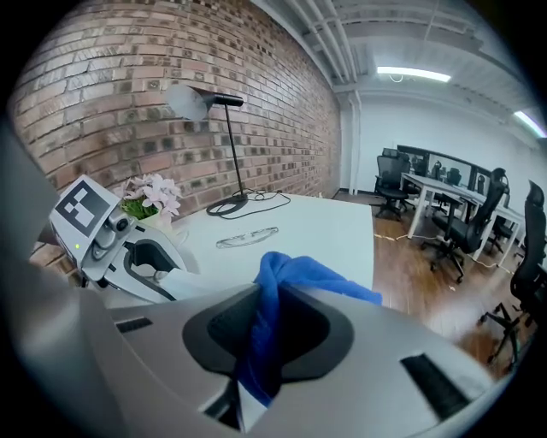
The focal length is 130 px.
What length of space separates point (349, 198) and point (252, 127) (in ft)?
9.459

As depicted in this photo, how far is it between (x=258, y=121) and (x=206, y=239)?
0.730 metres

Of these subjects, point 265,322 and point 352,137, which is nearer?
point 265,322

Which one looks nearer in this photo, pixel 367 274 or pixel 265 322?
pixel 265 322

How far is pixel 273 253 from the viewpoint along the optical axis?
117 mm

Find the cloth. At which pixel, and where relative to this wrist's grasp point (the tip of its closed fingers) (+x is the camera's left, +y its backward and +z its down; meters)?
[272, 294], offset (-0.006, 0.011, 0.010)

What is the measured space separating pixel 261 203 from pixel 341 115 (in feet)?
11.879

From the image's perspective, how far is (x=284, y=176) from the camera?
100.8 centimetres

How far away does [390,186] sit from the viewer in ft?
6.180

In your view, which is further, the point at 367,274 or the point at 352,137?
the point at 352,137

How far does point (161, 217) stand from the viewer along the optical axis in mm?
289

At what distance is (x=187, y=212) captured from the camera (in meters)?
0.476

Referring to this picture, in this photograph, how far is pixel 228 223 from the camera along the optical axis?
38.2 centimetres

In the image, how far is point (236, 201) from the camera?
54.4 centimetres

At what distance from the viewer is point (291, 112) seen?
90.9 cm

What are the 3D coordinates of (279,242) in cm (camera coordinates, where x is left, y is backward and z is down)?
(-1.6, -28.1, 5.6)

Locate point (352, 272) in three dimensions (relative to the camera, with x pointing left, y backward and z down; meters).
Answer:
(-0.132, -0.183, 0.091)

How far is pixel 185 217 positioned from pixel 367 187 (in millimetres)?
3741
